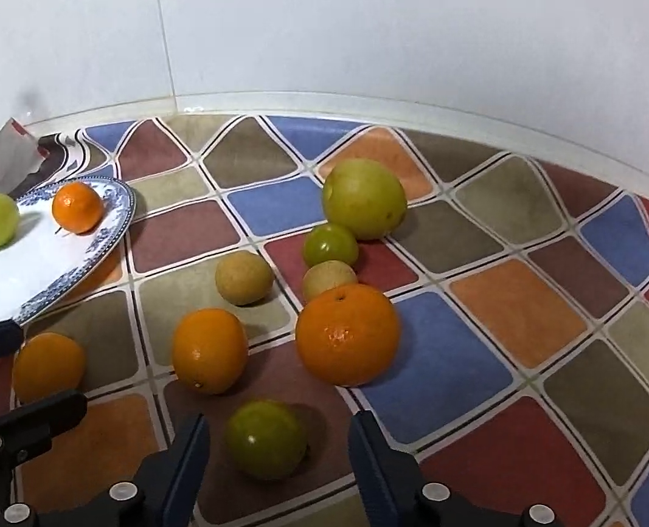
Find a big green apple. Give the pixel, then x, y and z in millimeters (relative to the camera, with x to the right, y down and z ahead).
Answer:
[363, 197], at (22, -36, 205)

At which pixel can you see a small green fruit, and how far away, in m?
(266,439), 0.108 m

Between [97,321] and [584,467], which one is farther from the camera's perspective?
[97,321]

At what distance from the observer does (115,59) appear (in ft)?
1.01

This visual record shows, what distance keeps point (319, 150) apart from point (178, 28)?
182mm

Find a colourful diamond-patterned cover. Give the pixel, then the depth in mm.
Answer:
[486,339], 172 mm

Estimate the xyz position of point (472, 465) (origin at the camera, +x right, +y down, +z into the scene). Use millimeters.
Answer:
(60, 75, 122)

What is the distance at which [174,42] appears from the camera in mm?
292

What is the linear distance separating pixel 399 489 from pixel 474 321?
125 mm

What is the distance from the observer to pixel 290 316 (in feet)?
0.59

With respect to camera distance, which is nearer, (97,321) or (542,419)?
(542,419)

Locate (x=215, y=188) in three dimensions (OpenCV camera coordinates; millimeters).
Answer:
(-85, -62, 287)

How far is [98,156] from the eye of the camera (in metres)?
0.35

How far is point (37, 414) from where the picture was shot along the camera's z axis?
9.7cm

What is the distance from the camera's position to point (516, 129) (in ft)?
0.90

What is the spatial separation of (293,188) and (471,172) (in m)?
0.14

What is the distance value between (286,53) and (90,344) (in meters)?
0.27

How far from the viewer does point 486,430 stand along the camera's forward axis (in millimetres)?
134

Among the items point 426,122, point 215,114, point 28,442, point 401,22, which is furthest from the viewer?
point 215,114

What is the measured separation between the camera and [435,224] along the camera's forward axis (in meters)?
0.25
